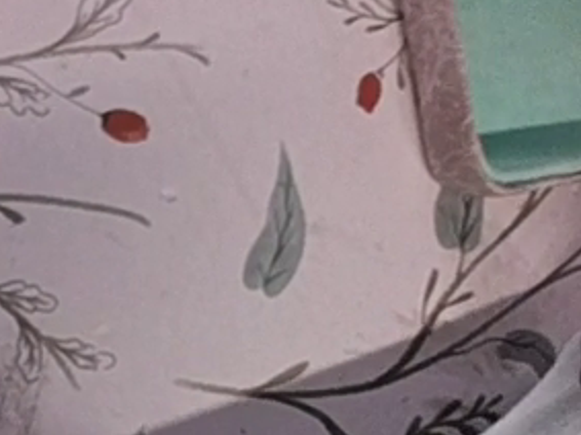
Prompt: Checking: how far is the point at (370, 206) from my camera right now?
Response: ~0.136 meters

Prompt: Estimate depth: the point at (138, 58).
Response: ~0.115 meters

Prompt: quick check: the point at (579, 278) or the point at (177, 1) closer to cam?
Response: The point at (177, 1)

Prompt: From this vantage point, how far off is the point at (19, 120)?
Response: ~0.105 meters

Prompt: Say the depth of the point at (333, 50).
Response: ~0.133 meters

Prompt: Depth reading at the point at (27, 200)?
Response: ~0.105 meters

